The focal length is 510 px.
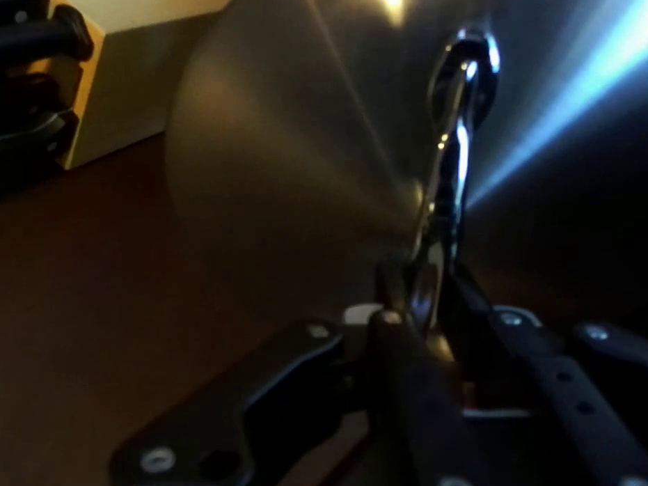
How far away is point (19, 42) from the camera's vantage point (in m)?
0.25

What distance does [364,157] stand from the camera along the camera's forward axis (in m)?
0.16

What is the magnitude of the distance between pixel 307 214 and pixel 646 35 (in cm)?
10.6

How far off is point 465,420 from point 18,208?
314 millimetres

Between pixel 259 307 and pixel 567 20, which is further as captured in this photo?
pixel 259 307

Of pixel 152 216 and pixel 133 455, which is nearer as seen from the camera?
pixel 133 455

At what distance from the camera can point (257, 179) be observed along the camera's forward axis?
172mm

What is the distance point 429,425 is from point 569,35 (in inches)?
4.12

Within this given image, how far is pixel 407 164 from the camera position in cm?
15.5

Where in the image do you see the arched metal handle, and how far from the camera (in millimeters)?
[454, 163], 144 millimeters

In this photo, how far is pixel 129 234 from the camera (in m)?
0.34

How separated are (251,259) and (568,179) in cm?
11.1

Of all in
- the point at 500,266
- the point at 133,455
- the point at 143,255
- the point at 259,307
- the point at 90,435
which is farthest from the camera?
the point at 143,255

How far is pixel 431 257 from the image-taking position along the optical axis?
154 millimetres

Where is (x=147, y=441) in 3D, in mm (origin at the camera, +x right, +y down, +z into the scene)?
(-30, 33, 86)

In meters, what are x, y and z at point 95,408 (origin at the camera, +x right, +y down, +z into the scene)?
(-0.121, 0.087, 0.270)

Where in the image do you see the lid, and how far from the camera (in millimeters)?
[287, 146], 162 millimeters

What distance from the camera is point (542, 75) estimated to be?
135mm

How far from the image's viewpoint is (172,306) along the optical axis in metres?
0.32
